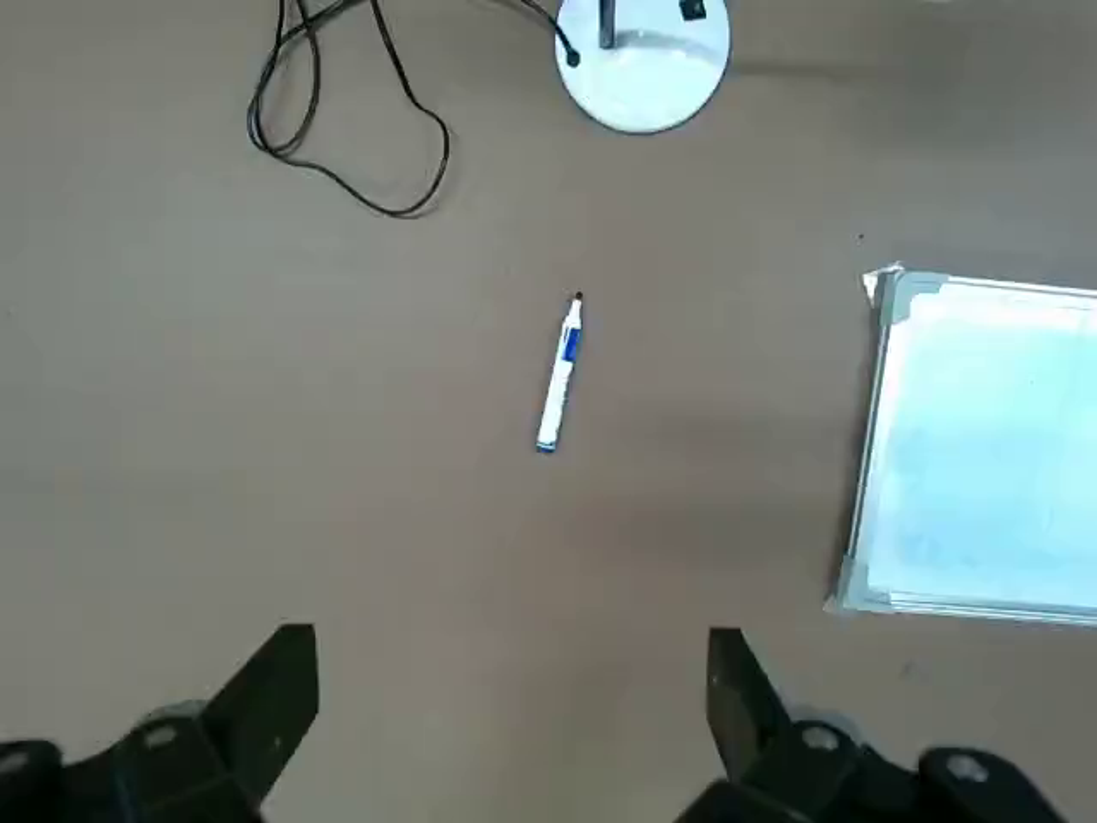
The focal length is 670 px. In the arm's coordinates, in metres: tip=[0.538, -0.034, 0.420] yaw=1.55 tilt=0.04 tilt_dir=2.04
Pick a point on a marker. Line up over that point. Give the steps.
Marker: pixel (573, 324)
Spot straight below the gripper: (533, 427)
Offset right in the picture ≈ 0.033 m
Offset up in the picture ≈ 0.087 m
Picture right, in the arm's axes = (cos(yaw), sin(yaw)) = (cos(1.55), sin(1.55)) = (0.021, 1.000)
Picture up, in the arm's axes = (-sin(yaw), cos(yaw)) = (-1.000, 0.021)
Move = offset right * picture right + offset up * picture up = 0.033 * (0.021, 1.000) + 0.087 * (-1.000, 0.021) = (-0.086, 0.035) m
New position = tip + move = (0.538, -0.034) + (-0.086, 0.035) = (0.452, 0.001) m
Distance to move = sqrt((-0.086)^2 + 0.035^2) = 0.093 m
Lined up to begin with (within 0.02 m)? 0.093 >= 0.02, so no
